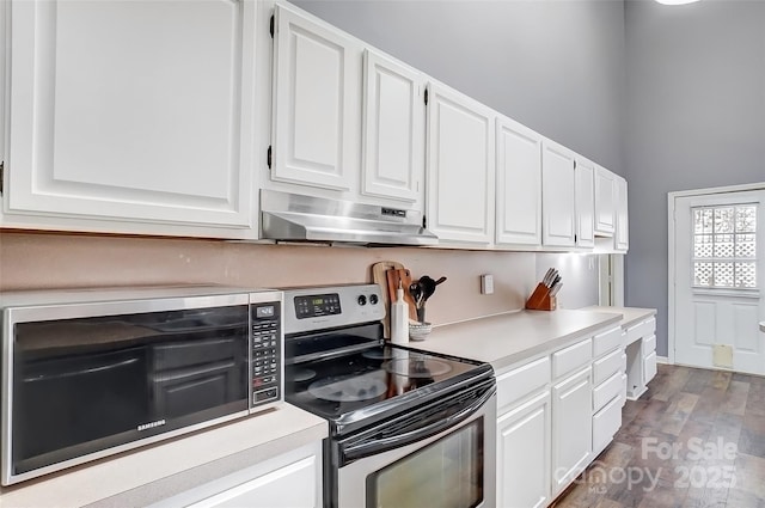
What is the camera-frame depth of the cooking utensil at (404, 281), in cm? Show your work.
Edges: (402, 267), (410, 319)
Actual size across the line of sight ≈ 26.6 cm
Apparent size = sqrt((410 - 402)^2 + (319 - 267)^2) = 53 px
Focal length ≈ 410 px
Distance from the camera = focal length * actual size / apparent size = 410 * 26.6 / 53 = 205.8 cm
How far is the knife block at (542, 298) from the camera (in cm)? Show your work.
Edges: (524, 304), (556, 304)
Actual size across the line of sight ≈ 23.6 cm
Apparent size = 556 - 524 = 32 px
Distance from the camera = focal length * actual size / apparent size = 410 * 23.6 / 32 = 302.4 cm
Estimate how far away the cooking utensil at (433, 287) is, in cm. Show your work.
Edges: (446, 276), (423, 301)
Actual size across the line of sight ≈ 17.0 cm
Apparent size = sqrt((446 - 423)^2 + (301 - 276)^2) = 34 px
Distance from the camera = focal length * actual size / apparent size = 410 * 17.0 / 34 = 205.0 cm
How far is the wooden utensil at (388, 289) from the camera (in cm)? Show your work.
Edges: (398, 262), (383, 336)
Actual size across the line of sight ≈ 36.6 cm
Apparent size = sqrt((398 - 383)^2 + (336 - 262)^2) = 76 px
Distance from the camera = focal length * actual size / apparent size = 410 * 36.6 / 76 = 197.4 cm
